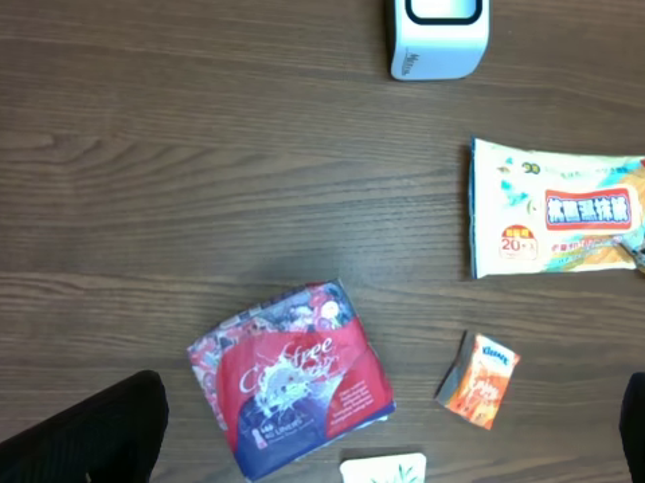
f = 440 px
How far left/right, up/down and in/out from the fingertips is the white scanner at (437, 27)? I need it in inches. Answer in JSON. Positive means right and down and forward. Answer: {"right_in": 1.8, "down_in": -2.9, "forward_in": 14.6}
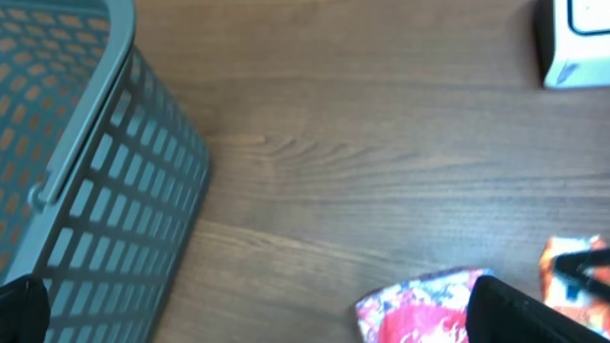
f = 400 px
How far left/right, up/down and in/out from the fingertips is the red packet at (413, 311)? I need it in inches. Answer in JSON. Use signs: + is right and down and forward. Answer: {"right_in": 5.7, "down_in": 8.2, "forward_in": 7.4}
